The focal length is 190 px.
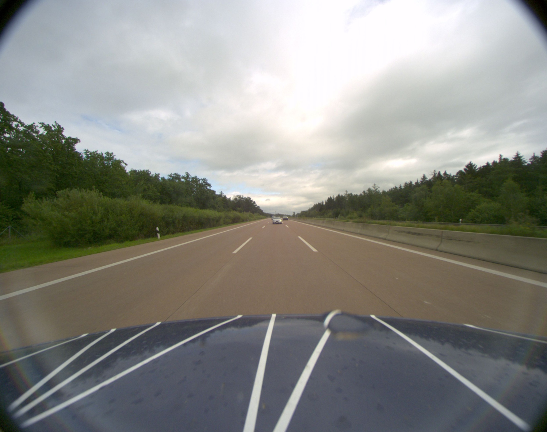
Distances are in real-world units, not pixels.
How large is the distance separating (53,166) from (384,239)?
179 feet

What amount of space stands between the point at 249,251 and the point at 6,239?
82.5 ft

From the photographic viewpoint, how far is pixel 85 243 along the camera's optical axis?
14308mm

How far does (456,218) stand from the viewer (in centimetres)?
4321

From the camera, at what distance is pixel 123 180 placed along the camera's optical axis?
41.3 meters

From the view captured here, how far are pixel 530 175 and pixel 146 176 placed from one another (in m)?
132

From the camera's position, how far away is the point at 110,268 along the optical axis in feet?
22.1

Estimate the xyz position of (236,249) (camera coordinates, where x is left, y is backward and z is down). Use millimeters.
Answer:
(2022, -10064, 1623)

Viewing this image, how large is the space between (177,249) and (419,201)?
6579 cm

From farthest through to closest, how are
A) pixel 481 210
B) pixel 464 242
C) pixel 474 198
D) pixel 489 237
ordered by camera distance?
pixel 474 198 → pixel 481 210 → pixel 464 242 → pixel 489 237

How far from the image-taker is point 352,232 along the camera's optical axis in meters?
15.8

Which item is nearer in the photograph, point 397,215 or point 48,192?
point 48,192

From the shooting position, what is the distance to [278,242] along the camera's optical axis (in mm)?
11975

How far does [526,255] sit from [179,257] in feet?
36.5

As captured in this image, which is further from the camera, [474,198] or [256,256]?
[474,198]

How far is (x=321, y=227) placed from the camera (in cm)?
2484

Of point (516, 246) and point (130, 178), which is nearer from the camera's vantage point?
point (516, 246)

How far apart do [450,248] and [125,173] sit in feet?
180

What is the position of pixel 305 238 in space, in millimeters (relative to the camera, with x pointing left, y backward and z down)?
(-2156, -13547, 1444)

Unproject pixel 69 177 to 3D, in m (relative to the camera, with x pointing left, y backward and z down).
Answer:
(38.27, -35.79, -7.54)

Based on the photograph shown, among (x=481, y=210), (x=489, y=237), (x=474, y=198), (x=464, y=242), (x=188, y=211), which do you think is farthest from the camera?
(x=474, y=198)

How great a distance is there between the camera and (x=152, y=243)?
516 inches

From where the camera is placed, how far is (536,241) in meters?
5.11
